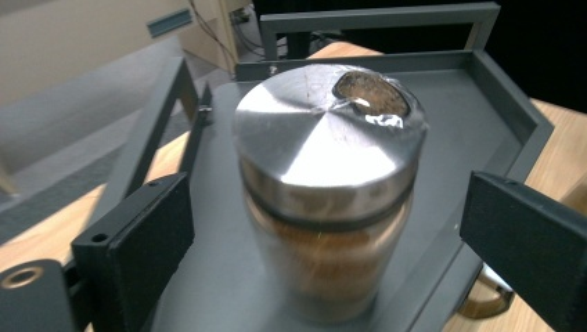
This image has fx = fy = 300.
Q1. Can you tell how far the surface at [404, 285] is from the camera, in centimetres?
A1. 15.2 centimeters

Q2. For this image, is the camera closer to the surface at [439, 62] or not, when compared with the surface at [573, 179]? Reply YES or NO.
A2. YES

Q3. The surface at [64, 118] from the surface at [339, 71], distance, in centimetres?
A3. 195.6 centimeters

Q4. How far back from the lens is the surface at [442, 163], in centimetres?
A4. 20.0 centimeters

Q5. Along the viewing direction, how far away is the surface at [339, 71], in centimetres?
A5. 9.9 centimeters

Q6. Checking: how far is the surface at [141, 118] from my camera right now, in centimetres?
A6. 15.9 centimeters

